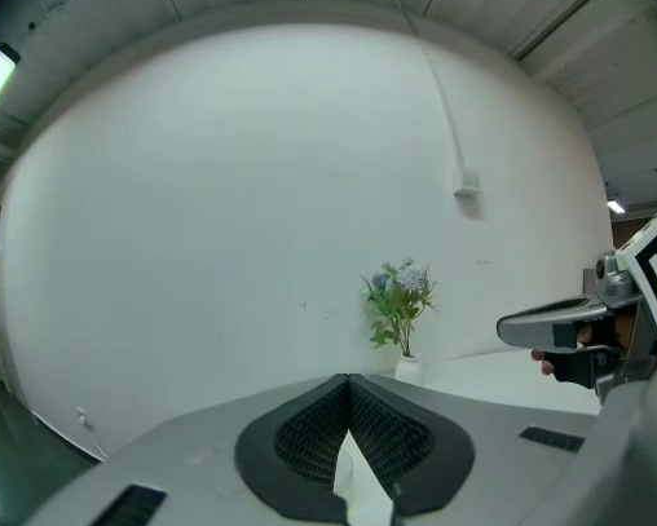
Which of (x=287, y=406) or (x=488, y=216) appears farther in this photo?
(x=488, y=216)

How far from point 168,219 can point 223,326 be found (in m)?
0.347

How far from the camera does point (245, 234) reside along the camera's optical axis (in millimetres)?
490

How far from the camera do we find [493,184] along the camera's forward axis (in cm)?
54.4

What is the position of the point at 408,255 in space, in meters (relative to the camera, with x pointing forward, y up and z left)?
(0.509, 0.023, -0.217)

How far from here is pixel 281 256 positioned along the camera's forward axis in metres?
0.492

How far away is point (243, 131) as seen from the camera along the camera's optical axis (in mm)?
507

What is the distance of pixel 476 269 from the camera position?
1.703 ft

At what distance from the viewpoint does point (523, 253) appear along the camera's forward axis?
53.5 centimetres

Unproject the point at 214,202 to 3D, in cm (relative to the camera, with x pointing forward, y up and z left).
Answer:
(49.0, 16.9, 31.2)

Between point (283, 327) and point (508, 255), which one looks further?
point (508, 255)

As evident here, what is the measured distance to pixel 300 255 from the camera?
19.47 inches

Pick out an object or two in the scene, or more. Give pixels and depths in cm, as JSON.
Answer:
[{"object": "flower vase", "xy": [406, 367], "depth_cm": 32.6}]

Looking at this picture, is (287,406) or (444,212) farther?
(444,212)

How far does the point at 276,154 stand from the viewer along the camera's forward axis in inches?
19.95

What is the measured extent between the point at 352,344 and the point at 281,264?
0.920 ft

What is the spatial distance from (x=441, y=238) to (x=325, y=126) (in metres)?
0.475

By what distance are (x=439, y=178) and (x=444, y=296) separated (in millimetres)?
361
